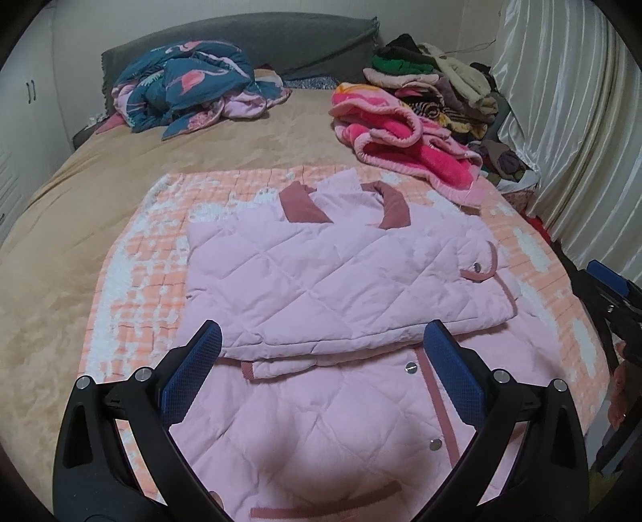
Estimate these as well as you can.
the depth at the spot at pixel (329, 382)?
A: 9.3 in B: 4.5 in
A: 9.3 in
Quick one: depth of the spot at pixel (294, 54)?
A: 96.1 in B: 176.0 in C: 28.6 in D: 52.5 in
D: 52.5 in
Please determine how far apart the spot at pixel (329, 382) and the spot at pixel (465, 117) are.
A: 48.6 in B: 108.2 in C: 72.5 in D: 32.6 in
C: 72.5 in
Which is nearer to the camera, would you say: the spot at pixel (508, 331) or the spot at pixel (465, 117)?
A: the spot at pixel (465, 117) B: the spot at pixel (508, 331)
B: the spot at pixel (508, 331)
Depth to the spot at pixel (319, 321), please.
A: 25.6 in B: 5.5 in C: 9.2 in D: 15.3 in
C: 9.2 in
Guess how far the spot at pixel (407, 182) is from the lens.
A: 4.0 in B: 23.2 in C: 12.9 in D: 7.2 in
B: 23.2 in
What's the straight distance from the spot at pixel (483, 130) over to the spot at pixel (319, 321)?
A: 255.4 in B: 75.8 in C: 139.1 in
B: 75.8 in
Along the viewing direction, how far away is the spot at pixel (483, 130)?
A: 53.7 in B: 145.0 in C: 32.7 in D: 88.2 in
A: 53.7 in
